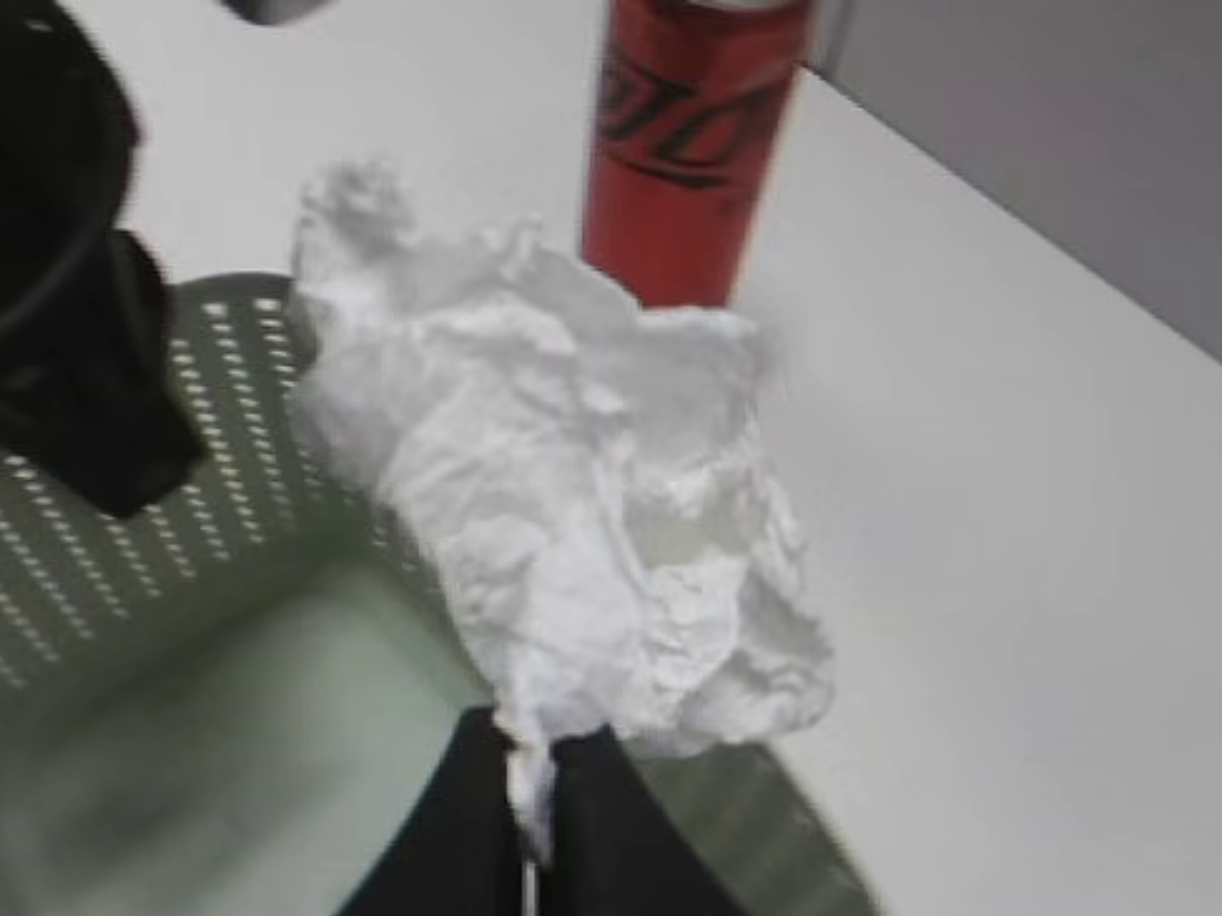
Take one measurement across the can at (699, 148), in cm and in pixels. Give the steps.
Actual span ~ 4.5 cm
Opposite edges: (594, 135), (771, 158)
Span in the image = sqrt((771 - 594)**2 + (158 - 135)**2) = 178 px
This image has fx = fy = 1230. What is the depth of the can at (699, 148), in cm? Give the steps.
Depth = focal length * actual span / span in the image = 1230 * 4.5 / 178 = 31.1 cm
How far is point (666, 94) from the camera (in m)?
0.290
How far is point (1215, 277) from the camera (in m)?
0.425
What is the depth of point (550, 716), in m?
0.116
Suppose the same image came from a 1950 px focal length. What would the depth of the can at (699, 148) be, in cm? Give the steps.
Depth = focal length * actual span / span in the image = 1950 * 4.5 / 178 = 49.3 cm
